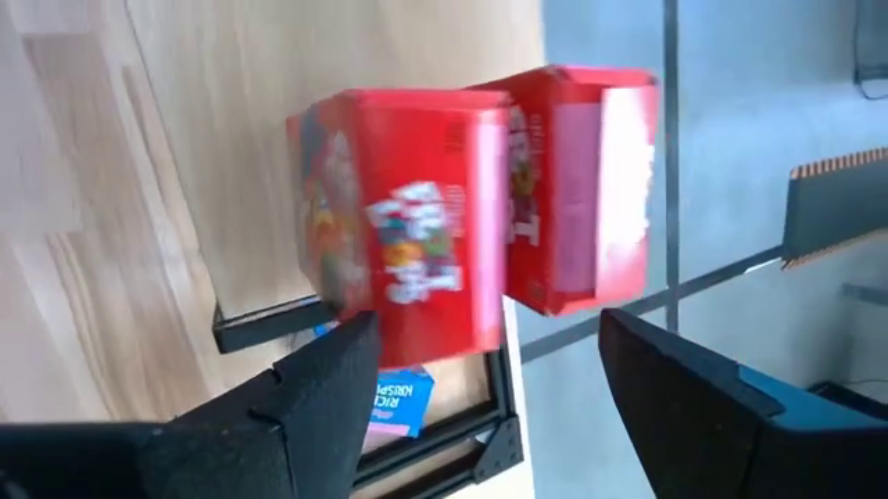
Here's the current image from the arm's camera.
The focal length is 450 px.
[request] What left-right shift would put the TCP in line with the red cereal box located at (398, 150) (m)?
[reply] left 0.023
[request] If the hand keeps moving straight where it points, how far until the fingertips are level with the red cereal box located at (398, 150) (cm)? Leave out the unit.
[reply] 0.9
